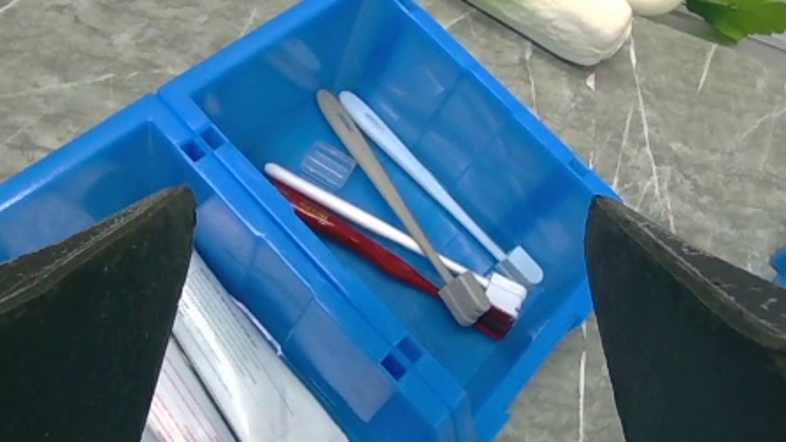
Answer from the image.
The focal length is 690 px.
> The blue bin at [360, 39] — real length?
241 millimetres
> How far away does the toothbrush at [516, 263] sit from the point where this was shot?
440 millimetres
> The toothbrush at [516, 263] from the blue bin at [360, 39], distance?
175 millimetres
